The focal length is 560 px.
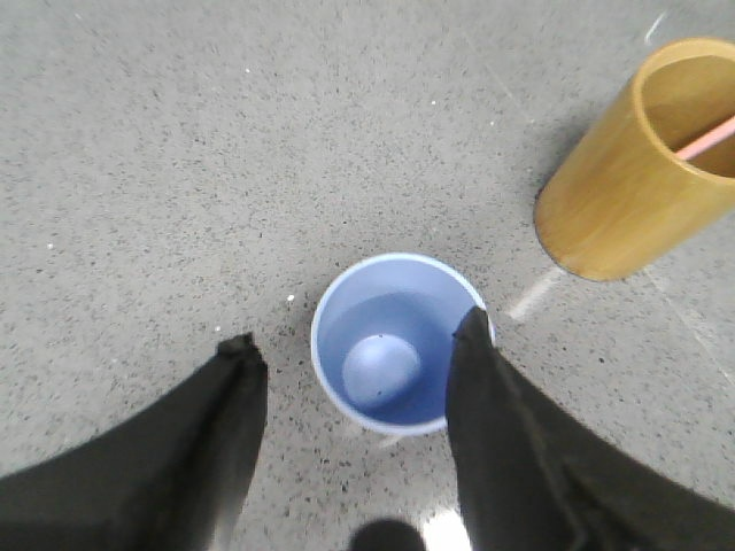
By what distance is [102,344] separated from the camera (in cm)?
33.7

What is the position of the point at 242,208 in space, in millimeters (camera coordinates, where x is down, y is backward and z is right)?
(-28, -373, -83)

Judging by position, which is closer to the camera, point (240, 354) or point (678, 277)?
point (240, 354)

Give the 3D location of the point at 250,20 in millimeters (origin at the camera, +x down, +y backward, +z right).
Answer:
(-174, -428, -89)

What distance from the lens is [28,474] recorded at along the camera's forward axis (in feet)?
0.219

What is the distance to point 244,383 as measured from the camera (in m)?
0.101

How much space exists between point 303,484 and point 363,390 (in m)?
0.061

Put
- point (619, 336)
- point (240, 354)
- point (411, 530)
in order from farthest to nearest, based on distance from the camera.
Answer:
point (619, 336) → point (411, 530) → point (240, 354)

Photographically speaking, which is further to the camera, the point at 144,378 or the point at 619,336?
the point at 619,336

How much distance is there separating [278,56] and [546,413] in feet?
1.256

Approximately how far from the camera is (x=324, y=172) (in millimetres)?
386

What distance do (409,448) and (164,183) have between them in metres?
0.231

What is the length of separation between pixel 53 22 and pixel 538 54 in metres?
0.362

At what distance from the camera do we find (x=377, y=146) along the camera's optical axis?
39.6cm

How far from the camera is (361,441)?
324 millimetres

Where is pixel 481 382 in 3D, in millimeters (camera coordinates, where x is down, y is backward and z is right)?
(24, -104, 21)

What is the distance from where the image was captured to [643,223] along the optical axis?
0.946 feet

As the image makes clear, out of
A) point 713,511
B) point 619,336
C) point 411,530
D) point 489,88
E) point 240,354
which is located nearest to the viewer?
point 713,511

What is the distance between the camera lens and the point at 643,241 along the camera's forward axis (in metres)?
0.304

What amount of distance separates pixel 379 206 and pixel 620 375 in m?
0.184

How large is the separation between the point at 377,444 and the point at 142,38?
13.02 inches

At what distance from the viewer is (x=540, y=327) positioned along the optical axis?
1.160 ft

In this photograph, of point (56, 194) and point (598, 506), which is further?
point (56, 194)
